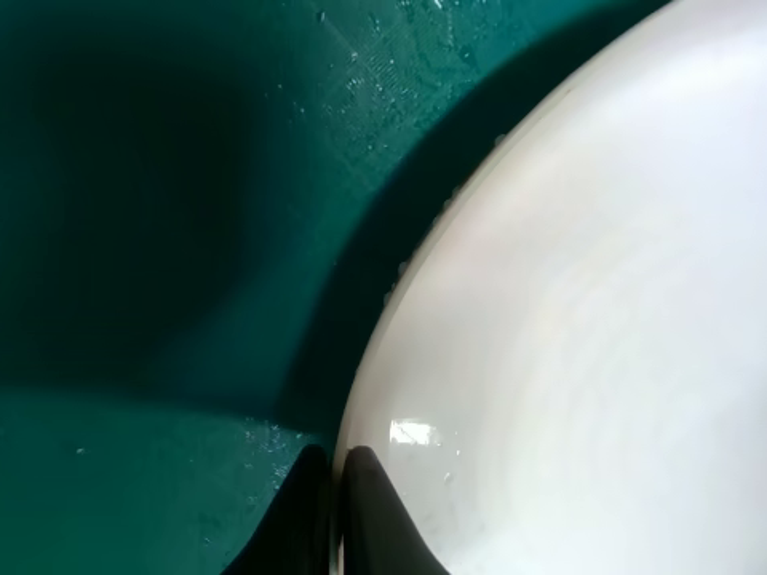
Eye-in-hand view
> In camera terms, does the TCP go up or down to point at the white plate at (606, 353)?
up
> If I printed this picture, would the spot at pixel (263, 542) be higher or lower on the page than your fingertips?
lower
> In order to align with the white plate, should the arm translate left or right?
right
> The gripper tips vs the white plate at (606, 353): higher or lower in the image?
lower
